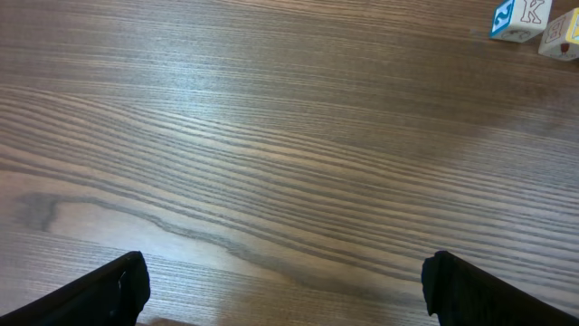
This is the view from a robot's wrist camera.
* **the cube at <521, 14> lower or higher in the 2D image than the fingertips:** Higher.
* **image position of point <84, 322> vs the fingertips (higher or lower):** Lower.
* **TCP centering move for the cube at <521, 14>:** Right 199 millimetres, then up 77 millimetres.
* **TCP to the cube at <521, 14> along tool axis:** 210 millimetres.
